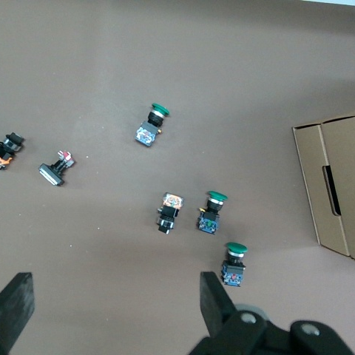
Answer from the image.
left or right of the gripper, the small orange-and-black contact block @ column 168, row 211?
[1] left [2] right
2
Find the distance between the small orange-and-black contact block @ column 168, row 211 and the camera.
[1] 0.55 m [2] 0.26 m
1
